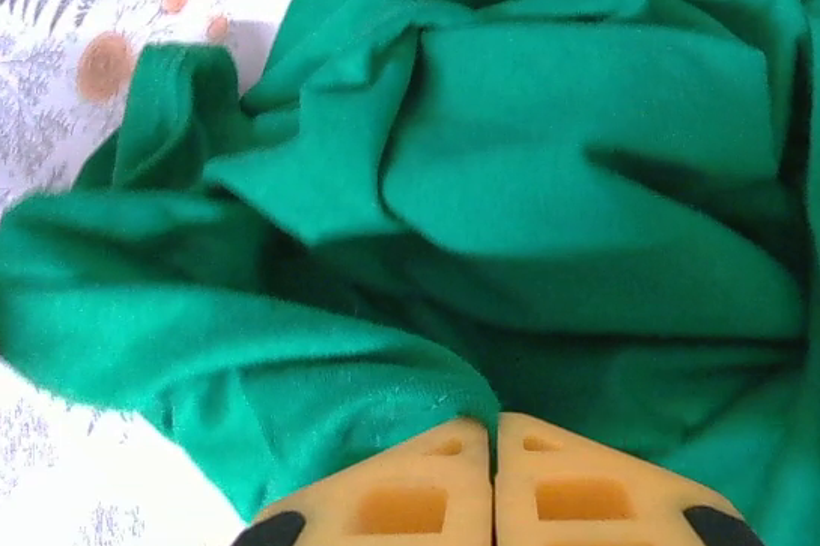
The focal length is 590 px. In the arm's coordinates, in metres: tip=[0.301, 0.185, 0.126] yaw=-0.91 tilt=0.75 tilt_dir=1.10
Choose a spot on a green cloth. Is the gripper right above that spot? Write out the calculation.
Green cloth: pixel (592, 151)
Where the gripper would land: (580, 407)
Offset right in the image ≈ 0.012 m
Offset up in the image ≈ 0.058 m
Image right, in the arm's axes = (cos(yaw), sin(yaw)) = (cos(-0.91), sin(-0.91)) = (0.614, -0.790)
Image up, in the arm's axes = (-sin(yaw), cos(yaw)) = (0.790, 0.614)
Move = offset right × image right + offset up × image up = 0.012 × (0.614, -0.790) + 0.058 × (0.790, 0.614) = (0.053, 0.026) m
Target = tip + move = (0.301, 0.185) + (0.053, 0.026) = (0.354, 0.211) m
Distance to move = √(0.053² + 0.026²) = 0.059 m
Lined up (within 0.02 m)? 0.059 ≥ 0.02, so no
